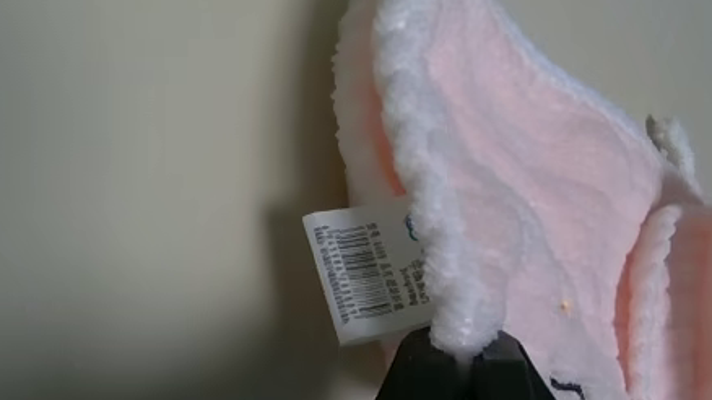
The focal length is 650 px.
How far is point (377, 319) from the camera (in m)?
0.118
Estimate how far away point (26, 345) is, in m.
0.100
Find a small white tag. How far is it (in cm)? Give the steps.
Location: (363, 272)
Edges: (353, 209), (390, 334)
Size in the image = √((390 - 353)² + (334 - 209)²) = 130 px
Actual size ≈ 2.4 cm
Depth = focal length × actual size / size in the image = 650 × 2.4 / 130 = 12.0 cm
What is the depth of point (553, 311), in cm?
15.4
